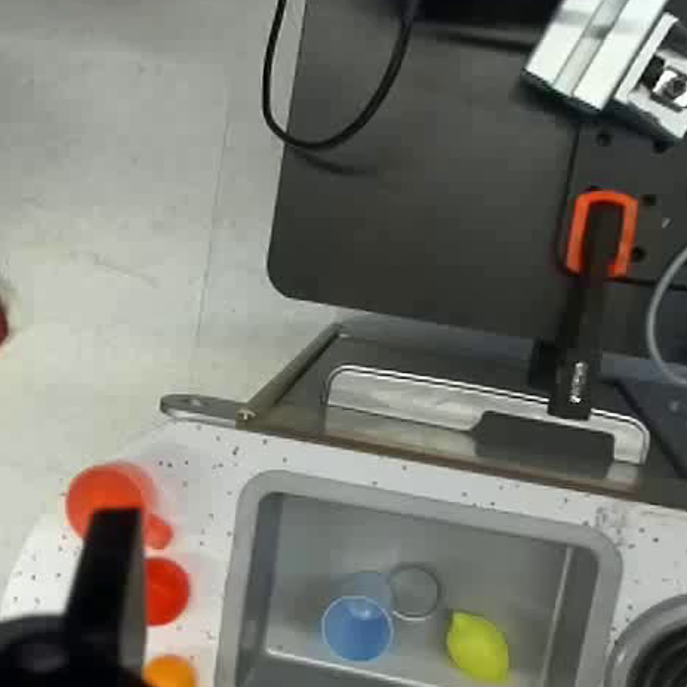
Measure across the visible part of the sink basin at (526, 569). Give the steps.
Actual span ≈ 25.9 cm
Opposite edges: (227, 594), (604, 663)
Span in pixels = √((604 - 227)² + (663 - 594)²) = 383 px
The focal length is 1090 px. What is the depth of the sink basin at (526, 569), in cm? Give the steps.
Distance from the camera = focal length × actual span / span in pixels = 1090 × 25.9 / 383 = 73.7 cm
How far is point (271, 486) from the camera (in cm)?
74.0
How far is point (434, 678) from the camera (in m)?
0.805
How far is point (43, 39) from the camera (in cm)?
128.7
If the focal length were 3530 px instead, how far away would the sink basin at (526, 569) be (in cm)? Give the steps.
Distance from the camera = focal length × actual span / span in pixels = 3530 × 25.9 / 383 = 238.7 cm
